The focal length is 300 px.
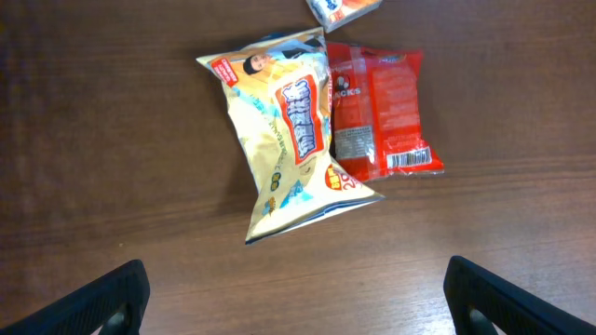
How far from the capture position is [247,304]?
12.36 inches

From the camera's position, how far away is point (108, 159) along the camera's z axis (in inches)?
12.28

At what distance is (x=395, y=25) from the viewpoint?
361 millimetres

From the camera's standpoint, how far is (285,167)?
292 mm

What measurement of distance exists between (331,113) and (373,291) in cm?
19.9

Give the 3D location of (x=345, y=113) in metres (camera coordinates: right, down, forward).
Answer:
(0.047, -0.056, 0.311)

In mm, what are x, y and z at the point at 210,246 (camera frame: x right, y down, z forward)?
(-92, 81, 315)

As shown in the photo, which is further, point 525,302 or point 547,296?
point 547,296

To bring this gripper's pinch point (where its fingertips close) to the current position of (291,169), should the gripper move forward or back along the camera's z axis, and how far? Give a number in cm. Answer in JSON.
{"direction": "forward", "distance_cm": 18.9}

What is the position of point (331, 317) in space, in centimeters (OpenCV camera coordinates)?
(3.4, 16.0, 32.2)

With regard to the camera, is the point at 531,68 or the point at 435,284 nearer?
the point at 435,284

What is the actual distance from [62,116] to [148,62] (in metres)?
0.103

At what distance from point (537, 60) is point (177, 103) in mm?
442

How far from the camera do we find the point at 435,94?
1.177ft

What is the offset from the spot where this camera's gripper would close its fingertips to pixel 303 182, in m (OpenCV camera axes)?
(0.004, -0.021, 0.168)

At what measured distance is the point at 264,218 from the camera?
10.36 inches

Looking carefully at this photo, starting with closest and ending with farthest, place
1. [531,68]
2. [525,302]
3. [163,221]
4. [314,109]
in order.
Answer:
1. [525,302]
2. [314,109]
3. [163,221]
4. [531,68]

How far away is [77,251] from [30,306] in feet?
0.212

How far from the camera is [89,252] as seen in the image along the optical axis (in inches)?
11.88

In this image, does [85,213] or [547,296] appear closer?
[85,213]

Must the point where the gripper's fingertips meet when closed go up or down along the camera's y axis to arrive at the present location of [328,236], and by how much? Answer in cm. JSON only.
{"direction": "down", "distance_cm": 4.1}

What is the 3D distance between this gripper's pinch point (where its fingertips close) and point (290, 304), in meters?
0.249

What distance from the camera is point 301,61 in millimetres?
284

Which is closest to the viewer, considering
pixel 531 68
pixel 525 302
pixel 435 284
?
pixel 525 302

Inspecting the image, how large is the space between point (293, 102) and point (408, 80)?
0.117 m

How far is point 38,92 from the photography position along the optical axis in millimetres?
310

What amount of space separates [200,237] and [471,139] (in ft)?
1.082
